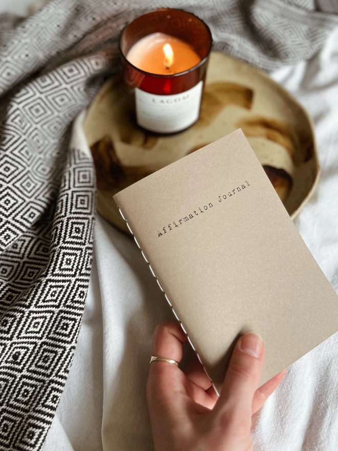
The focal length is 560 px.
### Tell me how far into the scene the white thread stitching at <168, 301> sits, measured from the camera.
About 429 mm

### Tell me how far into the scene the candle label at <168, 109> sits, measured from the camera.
About 502 mm

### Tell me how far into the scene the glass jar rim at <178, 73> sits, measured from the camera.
About 467 mm

